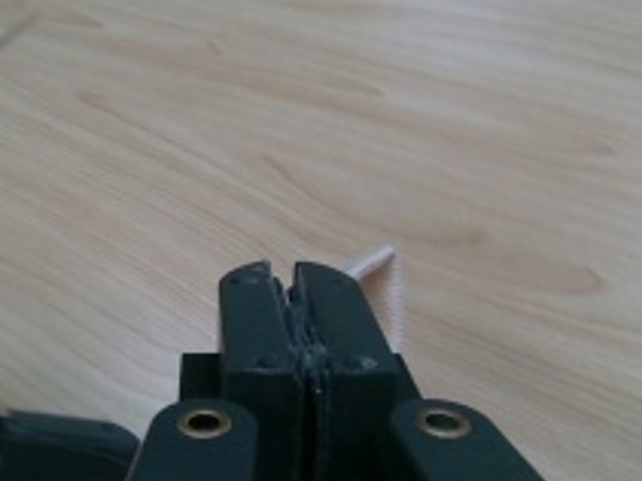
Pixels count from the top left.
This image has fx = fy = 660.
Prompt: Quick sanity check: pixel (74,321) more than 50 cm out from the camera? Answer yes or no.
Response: No

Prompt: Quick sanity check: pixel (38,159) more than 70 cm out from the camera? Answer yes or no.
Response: No

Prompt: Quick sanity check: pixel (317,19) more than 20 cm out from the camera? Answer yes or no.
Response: Yes

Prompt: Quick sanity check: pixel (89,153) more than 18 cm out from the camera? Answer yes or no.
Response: Yes

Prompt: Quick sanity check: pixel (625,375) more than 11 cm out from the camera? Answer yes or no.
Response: Yes

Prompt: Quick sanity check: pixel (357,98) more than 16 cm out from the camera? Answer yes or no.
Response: Yes

